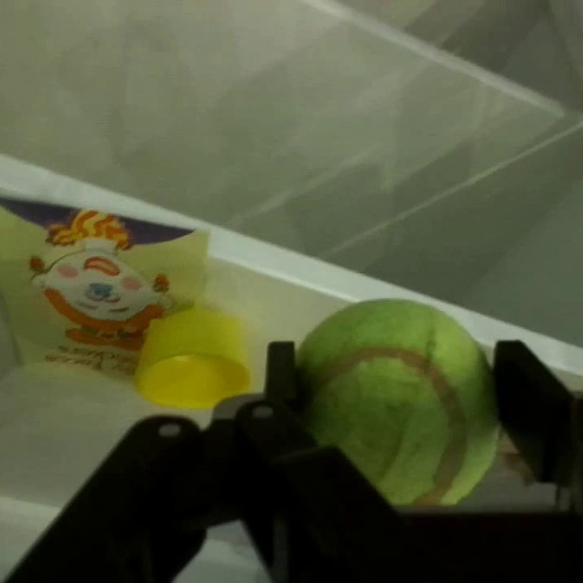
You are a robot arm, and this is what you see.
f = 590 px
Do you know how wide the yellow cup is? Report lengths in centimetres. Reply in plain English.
That'd be about 5.2 cm.

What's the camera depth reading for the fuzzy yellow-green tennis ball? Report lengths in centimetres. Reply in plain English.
About 14.7 cm from the camera.

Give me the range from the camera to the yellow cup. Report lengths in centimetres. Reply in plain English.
About 29.0 cm from the camera.

